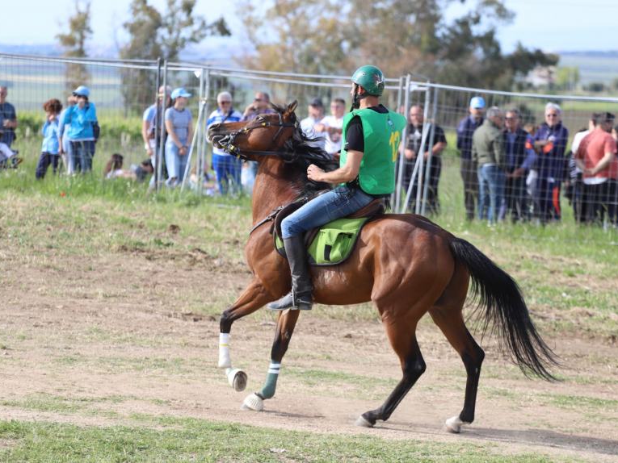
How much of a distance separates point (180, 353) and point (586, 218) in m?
8.93

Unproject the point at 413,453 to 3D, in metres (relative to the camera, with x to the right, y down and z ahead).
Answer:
(0.73, 1.55, 6.64)

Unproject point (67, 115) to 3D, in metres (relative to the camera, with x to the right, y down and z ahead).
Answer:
(-4.25, -2.04, 16.75)

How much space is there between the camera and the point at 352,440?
22.7ft

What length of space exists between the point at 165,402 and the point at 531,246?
9.08 m

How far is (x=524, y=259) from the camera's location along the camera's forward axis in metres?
14.6

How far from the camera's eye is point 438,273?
7411mm

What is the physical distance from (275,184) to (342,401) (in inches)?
79.0

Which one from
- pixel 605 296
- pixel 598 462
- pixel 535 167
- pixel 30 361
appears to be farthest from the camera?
pixel 535 167

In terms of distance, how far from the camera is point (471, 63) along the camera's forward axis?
6417cm

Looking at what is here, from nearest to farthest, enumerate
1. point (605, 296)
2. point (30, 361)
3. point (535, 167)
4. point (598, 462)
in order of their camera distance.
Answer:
point (598, 462) < point (30, 361) < point (605, 296) < point (535, 167)

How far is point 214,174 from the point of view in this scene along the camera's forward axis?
58.2ft

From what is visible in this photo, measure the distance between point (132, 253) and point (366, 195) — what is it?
257 inches

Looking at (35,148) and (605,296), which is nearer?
(605,296)

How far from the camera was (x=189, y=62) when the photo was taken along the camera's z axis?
754 inches

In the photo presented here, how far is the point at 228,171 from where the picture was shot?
1707 cm

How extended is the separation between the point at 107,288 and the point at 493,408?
5.58m

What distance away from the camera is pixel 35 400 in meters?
7.37

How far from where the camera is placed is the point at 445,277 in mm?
7465

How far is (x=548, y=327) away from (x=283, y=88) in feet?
32.6

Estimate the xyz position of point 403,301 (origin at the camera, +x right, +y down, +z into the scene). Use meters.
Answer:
(0.74, 0.55, 7.44)

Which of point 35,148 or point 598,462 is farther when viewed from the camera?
point 35,148

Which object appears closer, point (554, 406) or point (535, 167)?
point (554, 406)
